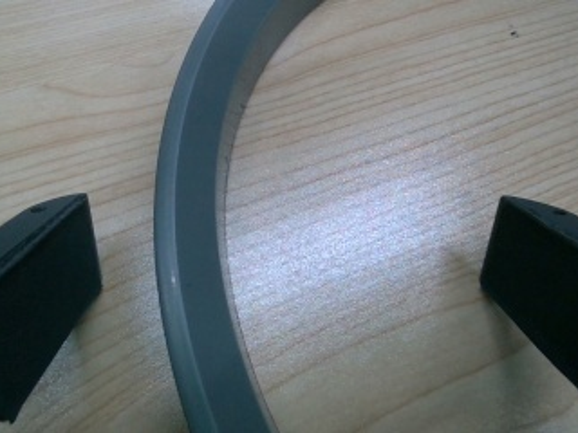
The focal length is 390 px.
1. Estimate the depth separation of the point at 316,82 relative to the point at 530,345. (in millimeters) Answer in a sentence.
Measured from the camera, the point at 316,82 sits behind the point at 530,345 by 26 millimetres.
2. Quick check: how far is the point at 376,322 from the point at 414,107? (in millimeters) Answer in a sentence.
The point at 376,322 and the point at 414,107 sit about 65 millimetres from each other.
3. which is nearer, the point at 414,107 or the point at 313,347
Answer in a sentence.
In the comparison between the point at 414,107 and the point at 313,347, the closer to the camera is the point at 313,347.
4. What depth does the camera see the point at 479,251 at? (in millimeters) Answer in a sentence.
From the look of it, the point at 479,251 is 103 millimetres from the camera.
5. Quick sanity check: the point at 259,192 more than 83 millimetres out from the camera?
Yep
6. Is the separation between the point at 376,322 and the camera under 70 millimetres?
Nope
